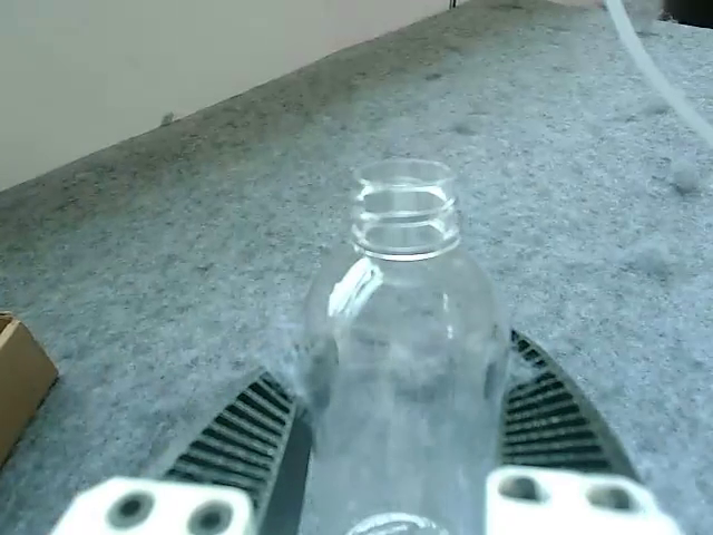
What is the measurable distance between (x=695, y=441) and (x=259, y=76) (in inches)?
18.08

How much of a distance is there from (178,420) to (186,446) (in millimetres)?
153

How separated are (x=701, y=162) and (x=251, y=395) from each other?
359mm

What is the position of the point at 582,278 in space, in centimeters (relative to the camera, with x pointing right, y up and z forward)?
(12.1, -0.7, 27.1)

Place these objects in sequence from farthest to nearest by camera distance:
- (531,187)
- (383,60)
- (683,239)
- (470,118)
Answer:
(383,60), (470,118), (531,187), (683,239)

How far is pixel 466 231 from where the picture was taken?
1.016ft

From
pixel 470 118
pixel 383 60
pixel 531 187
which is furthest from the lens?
pixel 383 60

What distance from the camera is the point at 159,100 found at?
1.479 feet

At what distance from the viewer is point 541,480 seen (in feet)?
0.253

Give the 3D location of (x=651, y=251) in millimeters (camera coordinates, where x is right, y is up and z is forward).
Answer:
(164, 8, 281)

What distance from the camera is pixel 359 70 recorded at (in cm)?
51.5

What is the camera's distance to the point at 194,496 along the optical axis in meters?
0.076

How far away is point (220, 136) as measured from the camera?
0.436 meters

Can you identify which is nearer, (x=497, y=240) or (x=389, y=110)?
(x=497, y=240)

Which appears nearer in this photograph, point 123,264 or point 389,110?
point 123,264

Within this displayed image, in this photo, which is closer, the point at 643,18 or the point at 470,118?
the point at 470,118

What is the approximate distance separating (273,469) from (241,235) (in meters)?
0.253

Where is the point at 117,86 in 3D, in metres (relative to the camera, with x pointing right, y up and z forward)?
(-0.199, 0.149, 0.422)

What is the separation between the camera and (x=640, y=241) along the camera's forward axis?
0.288 meters

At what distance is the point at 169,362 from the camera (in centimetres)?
25.5

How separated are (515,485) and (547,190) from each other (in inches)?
11.31

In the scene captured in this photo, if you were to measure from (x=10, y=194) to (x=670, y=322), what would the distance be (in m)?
0.458

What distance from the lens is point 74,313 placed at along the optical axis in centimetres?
29.0
